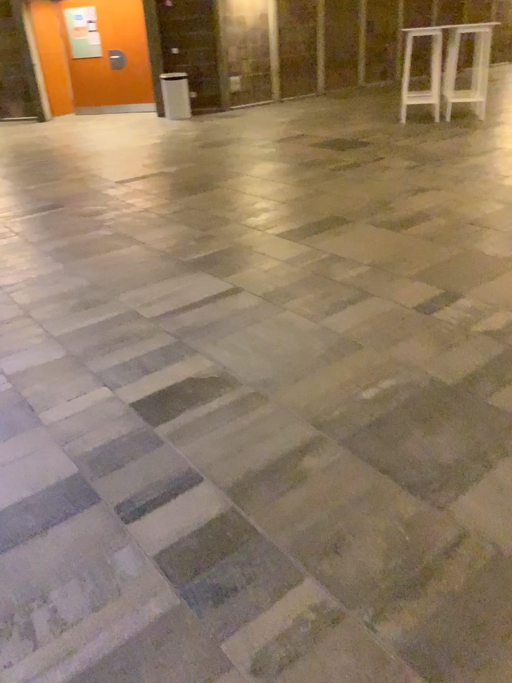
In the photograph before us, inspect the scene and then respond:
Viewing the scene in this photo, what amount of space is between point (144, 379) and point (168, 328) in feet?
1.61

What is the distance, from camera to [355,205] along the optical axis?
4715mm

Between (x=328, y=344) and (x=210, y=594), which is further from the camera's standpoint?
(x=328, y=344)

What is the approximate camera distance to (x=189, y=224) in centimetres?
451

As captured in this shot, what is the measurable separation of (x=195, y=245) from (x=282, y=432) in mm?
2251

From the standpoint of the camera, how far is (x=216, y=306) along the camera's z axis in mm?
3119

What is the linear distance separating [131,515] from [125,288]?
1.91m

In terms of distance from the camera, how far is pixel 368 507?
1.76 m

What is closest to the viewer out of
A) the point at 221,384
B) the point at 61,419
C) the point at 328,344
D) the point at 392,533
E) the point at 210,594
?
the point at 210,594

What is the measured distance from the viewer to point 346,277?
11.0 feet

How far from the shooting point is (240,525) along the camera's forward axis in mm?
1719

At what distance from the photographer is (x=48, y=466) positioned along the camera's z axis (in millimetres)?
2006

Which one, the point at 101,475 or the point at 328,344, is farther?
the point at 328,344

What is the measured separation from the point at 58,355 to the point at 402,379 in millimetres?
1618

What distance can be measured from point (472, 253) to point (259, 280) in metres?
1.40

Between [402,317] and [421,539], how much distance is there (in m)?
1.43

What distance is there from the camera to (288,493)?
183cm

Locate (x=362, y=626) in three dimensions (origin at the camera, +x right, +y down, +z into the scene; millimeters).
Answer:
(269, 729, 1404)

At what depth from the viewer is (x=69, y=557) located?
1641mm

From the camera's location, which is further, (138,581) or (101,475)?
(101,475)

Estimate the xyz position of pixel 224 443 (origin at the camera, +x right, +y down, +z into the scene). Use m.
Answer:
(-0.11, 0.40, 2.07)

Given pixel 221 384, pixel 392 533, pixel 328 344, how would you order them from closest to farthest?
pixel 392 533
pixel 221 384
pixel 328 344

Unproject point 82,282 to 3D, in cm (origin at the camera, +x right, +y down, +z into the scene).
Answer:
(-109, -32, 356)
